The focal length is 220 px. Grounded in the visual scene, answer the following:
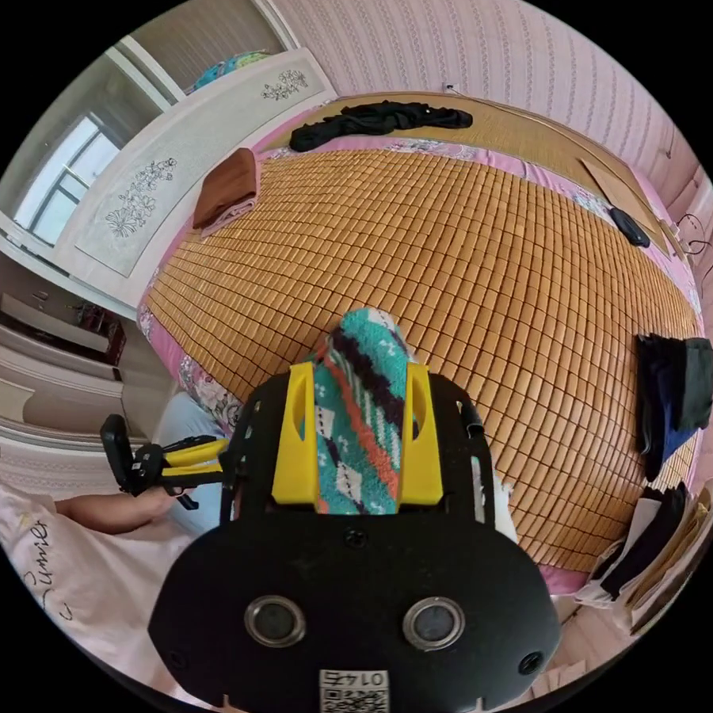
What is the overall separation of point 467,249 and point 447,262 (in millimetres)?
54

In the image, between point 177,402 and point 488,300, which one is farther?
point 177,402

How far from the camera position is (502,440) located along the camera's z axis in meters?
0.272

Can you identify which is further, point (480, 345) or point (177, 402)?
point (177, 402)

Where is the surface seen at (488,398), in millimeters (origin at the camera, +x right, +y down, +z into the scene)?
(197, 61, 295)

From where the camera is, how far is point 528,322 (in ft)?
0.999

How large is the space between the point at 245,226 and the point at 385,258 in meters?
0.485

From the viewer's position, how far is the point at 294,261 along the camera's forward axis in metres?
0.466

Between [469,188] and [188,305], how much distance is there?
828 millimetres

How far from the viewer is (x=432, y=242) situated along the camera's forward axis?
1.279ft

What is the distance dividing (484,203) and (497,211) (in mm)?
37

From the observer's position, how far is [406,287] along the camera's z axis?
38.2cm

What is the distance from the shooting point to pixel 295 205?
53.4 cm

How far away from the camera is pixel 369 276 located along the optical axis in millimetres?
405

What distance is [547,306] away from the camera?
0.301 m

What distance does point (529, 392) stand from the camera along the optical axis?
27.8cm

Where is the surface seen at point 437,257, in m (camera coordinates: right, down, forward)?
(0.151, -0.187, 0.379)

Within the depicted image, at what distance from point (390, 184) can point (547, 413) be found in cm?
59.8

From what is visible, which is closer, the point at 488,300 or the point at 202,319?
the point at 488,300

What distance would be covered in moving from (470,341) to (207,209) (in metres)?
0.856

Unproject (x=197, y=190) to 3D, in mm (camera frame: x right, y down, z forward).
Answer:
(-749, -790, 720)
